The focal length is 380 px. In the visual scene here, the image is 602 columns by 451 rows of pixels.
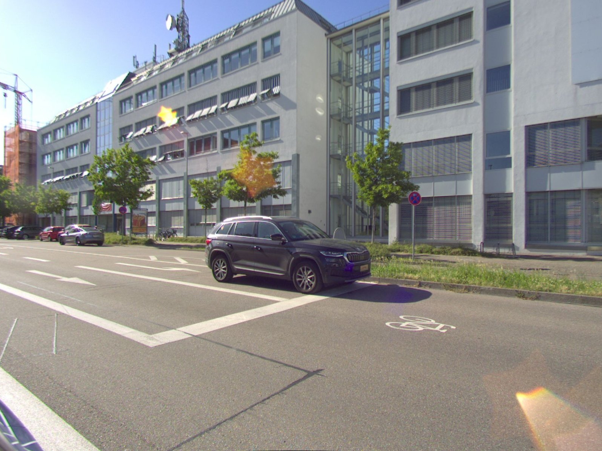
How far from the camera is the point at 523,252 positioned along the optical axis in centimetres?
2026

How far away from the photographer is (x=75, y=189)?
56.6 m

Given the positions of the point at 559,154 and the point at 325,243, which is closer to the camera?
the point at 325,243

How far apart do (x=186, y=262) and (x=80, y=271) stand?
12.7 ft

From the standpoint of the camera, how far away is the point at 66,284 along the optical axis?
9.48 metres

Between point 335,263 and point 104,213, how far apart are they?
51334mm

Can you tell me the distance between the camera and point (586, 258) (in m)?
17.0

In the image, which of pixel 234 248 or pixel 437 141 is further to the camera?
pixel 437 141

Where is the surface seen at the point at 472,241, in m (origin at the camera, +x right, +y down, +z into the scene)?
(10.09, 0.94, 22.16)

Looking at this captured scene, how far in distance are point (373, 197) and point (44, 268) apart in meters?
15.7

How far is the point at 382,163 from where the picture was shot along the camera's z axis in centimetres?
2100

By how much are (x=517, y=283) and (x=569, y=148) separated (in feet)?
50.6

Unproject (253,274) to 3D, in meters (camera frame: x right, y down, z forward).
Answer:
(-1.13, 1.15, 8.96)

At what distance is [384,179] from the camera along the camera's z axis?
20.6 m

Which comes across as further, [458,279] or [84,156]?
[84,156]

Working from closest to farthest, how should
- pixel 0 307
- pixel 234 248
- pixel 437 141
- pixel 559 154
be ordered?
pixel 0 307, pixel 234 248, pixel 559 154, pixel 437 141

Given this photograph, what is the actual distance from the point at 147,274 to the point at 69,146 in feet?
190

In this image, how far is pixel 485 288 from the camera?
7.82 metres

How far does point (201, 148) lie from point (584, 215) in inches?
1351

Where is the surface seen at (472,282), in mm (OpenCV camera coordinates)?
(3715, 1211, 8175)

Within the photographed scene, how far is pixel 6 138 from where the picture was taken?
75098mm

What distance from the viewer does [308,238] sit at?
27.8ft

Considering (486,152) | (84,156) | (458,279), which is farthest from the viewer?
(84,156)
